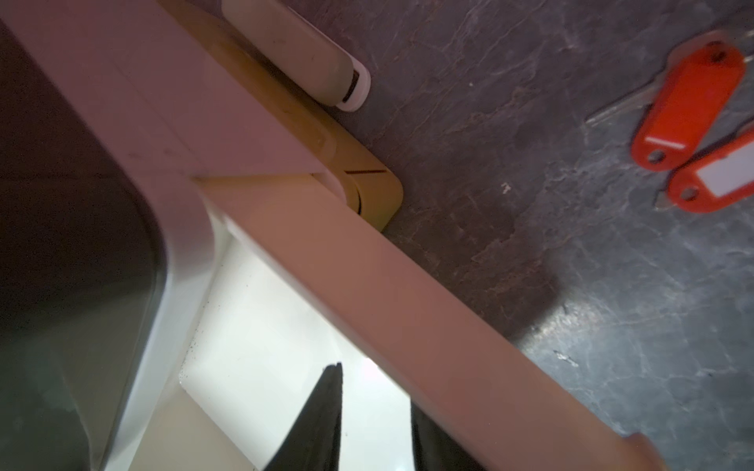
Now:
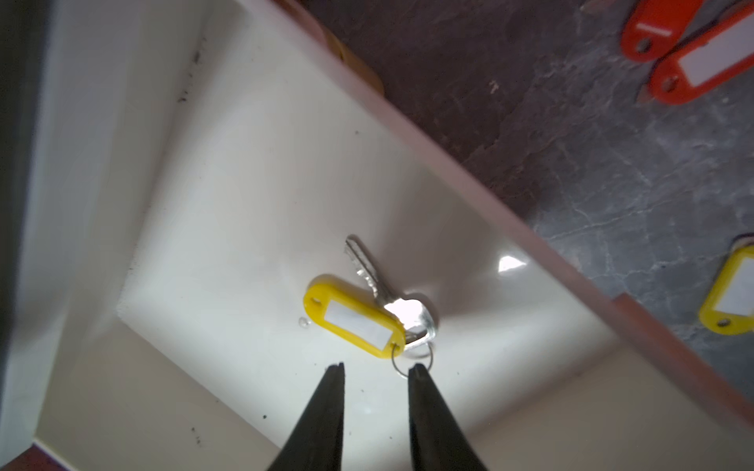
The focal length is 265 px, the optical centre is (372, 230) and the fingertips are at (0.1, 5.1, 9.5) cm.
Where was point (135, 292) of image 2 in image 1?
[194, 366]
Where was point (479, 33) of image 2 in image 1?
[488, 142]
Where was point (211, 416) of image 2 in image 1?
out of view
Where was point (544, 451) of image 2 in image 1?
out of view
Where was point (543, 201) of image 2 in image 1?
[565, 295]
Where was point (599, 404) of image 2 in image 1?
out of view
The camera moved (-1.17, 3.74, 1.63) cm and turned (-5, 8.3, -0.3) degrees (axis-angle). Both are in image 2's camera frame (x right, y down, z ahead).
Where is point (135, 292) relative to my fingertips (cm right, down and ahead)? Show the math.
Same point in image 1: (194, 366)
Lens distortion: small, but non-square pixels can throw off triangulation
Depth by eye ≈ 15.0 cm
Right of the camera ≈ -13.5 cm
Down from the camera ≈ 3.3 cm
Offset = (right, down, depth) − fingertips = (-13.5, 3.3, 15.0) − (0.1, 5.1, 9.5) = (-13.6, -1.8, 5.5) cm
Between the fingers? no
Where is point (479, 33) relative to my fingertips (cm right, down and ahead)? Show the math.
Same point in image 1: (488, 142)
Lens distortion: small
Without the rotation = (488, 142) rotated by (5, -8.3, 0.3) degrees = (448, 121)
Shift in y = 121 − 33 = 88 px
Pixels from centre = 121 − 230 = -109 px
Depth = (focal length × move down − pixels from centre × move ahead) ÷ shift = (265 × 3.74 − (-109) × 1.63) ÷ 88 = (991.1 − (-177.67)) ÷ 88 = 1168.77 ÷ 88 = 13.3 cm
Right of the camera ≈ 5.4 cm
Down from the camera ≈ -9.3 cm
Offset = (right, down, depth) − fingertips = (5.4, -9.3, 13.3) − (0.1, 5.1, 9.5) = (5.3, -14.4, 3.8) cm
Between the fingers? no
